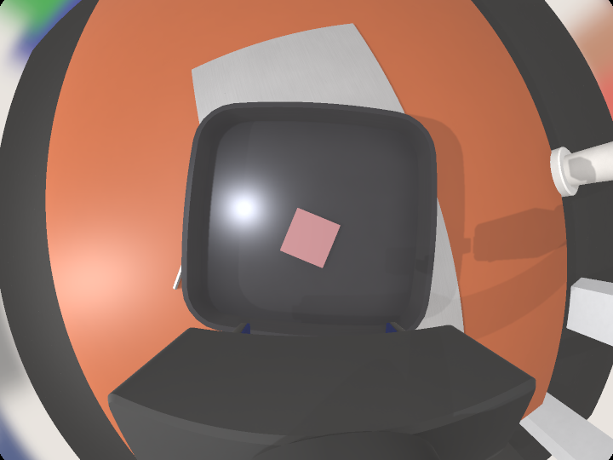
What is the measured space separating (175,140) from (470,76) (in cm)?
44.4

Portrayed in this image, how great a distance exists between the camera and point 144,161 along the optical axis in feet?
0.864

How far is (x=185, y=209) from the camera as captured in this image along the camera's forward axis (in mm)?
222

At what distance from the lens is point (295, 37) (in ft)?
0.837

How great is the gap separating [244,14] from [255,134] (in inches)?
9.58

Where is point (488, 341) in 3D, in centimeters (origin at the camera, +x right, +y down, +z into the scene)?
(26.8, 16.4, 24.9)

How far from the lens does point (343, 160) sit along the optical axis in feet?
0.821

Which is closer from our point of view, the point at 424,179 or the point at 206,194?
the point at 424,179

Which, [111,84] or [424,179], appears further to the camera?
[111,84]

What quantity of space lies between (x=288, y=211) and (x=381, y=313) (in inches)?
6.11

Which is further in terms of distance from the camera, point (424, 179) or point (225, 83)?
point (225, 83)

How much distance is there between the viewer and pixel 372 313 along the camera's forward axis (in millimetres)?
249

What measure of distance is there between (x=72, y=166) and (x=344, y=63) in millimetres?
488

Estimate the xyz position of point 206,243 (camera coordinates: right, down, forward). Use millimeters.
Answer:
(-115, 15, 254)

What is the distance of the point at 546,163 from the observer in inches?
9.64

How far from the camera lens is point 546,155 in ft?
0.803

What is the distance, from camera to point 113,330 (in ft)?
0.870
